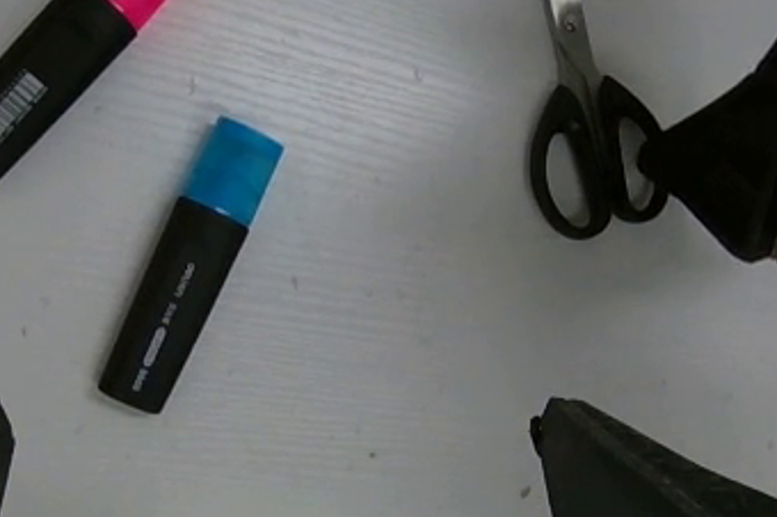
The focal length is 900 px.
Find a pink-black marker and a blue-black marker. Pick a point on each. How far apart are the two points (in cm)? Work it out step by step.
Pink-black marker: pixel (101, 10), depth ≈ 29.1 cm
Blue-black marker: pixel (206, 227), depth ≈ 30.5 cm
Gap across the image ≈ 7.7 cm
Depth gap = 30.5 - 29.1 = 1.4 cm
Distance = √(gap across the image² + depth gap²) = √(7.7² + 1.4²) = 7.8 cm
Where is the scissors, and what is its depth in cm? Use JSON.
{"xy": [588, 110], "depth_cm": 36.2}
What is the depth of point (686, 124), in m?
0.338
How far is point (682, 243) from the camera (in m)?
0.385
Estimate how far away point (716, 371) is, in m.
0.394
